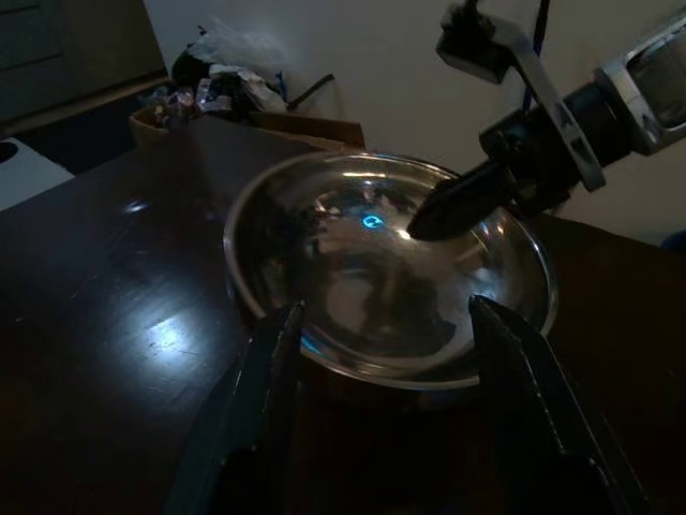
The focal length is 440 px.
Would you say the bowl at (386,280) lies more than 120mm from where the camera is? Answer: Yep
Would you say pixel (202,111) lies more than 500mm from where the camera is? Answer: Yep
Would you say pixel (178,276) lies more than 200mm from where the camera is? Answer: Yep
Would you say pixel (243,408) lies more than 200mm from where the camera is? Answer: Nope
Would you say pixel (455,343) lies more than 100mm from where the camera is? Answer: Yep
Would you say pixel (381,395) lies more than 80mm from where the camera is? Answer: Yep
